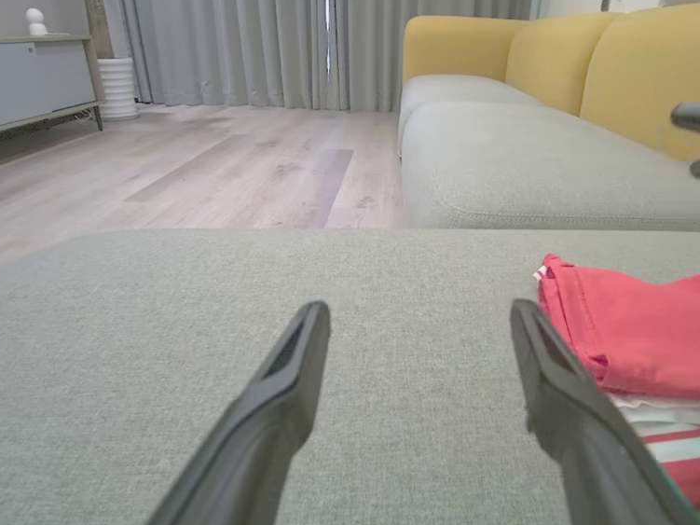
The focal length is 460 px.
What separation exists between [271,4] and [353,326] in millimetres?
3683

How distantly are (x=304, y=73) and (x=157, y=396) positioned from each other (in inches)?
143.71

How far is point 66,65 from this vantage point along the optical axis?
2.483m

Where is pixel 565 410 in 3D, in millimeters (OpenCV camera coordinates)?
(36, 25, 71)

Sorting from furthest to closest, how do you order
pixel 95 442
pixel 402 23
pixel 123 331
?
pixel 402 23, pixel 123 331, pixel 95 442

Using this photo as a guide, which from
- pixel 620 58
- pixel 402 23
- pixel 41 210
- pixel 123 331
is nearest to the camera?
pixel 123 331

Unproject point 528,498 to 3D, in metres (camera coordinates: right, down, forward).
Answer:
(0.077, 0.102, 0.183)

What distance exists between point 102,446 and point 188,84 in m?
3.903

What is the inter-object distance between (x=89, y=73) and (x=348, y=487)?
10.006 feet

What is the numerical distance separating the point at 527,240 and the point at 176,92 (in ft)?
12.548

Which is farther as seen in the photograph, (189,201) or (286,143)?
(286,143)

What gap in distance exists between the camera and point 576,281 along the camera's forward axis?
0.274 m

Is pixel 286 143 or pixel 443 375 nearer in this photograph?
pixel 443 375

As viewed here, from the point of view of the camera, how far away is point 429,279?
34.7 cm

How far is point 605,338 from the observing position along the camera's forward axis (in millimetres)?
233

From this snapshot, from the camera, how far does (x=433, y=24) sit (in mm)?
2586

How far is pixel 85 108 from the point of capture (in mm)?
2642

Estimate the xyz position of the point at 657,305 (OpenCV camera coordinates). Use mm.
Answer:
(183, 25, 246)

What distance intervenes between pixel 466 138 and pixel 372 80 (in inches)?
111.27

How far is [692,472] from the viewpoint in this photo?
0.564ft

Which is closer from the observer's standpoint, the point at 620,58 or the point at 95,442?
the point at 95,442

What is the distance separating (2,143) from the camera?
8.220 feet

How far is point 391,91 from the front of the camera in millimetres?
3549
